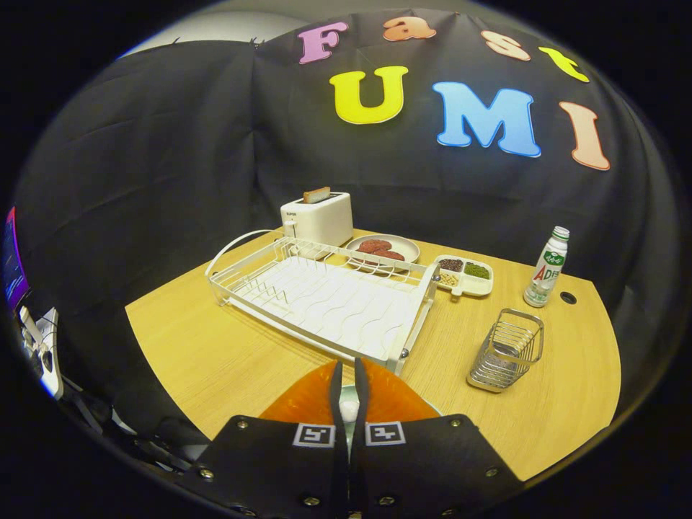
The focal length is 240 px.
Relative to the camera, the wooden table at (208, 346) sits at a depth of 0.332 meters.
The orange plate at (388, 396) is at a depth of 0.089 meters.
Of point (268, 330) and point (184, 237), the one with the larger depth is point (184, 237).
